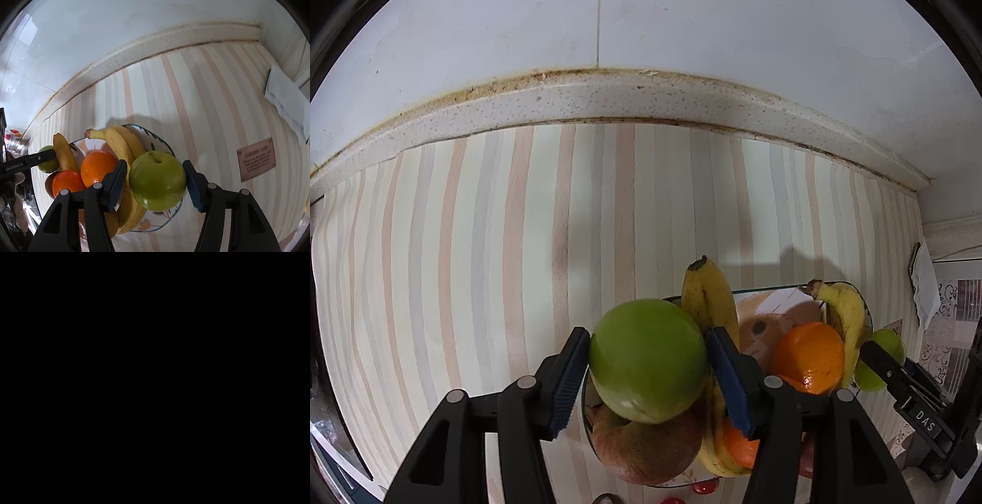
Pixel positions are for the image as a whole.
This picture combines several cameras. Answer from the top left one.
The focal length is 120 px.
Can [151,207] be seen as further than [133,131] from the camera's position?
No

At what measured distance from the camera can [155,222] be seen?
0.13 metres

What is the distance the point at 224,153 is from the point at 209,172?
1.30 inches

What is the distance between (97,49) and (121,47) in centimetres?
4.6

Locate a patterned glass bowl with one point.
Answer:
[160,139]

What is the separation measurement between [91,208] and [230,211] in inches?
7.10

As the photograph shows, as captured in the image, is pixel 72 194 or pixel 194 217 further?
pixel 194 217

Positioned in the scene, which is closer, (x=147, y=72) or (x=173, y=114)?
(x=173, y=114)

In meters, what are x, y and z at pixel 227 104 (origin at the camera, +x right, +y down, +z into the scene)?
(0.110, -0.041, 0.152)

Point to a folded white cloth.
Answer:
[286, 99]

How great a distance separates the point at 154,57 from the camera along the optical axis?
0.673ft

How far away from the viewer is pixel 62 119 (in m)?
0.27

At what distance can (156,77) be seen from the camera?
195mm

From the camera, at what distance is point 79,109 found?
9.60 inches

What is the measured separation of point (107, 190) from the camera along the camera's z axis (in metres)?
0.07

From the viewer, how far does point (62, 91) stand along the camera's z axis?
0.752 ft

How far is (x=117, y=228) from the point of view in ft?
0.34

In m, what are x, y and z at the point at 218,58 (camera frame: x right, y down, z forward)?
(0.120, -0.136, 0.167)

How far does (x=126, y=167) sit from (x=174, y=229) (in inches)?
5.33
